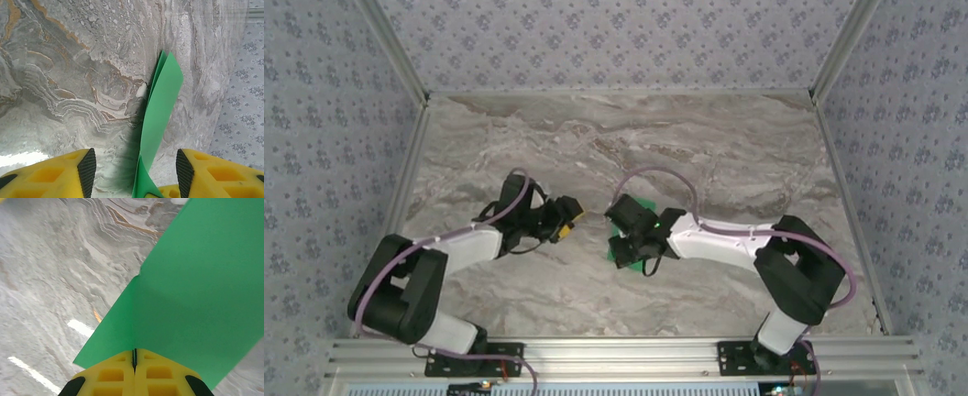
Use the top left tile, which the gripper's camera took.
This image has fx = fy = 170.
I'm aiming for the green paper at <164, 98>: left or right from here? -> right
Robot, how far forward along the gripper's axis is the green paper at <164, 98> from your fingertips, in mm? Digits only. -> 142
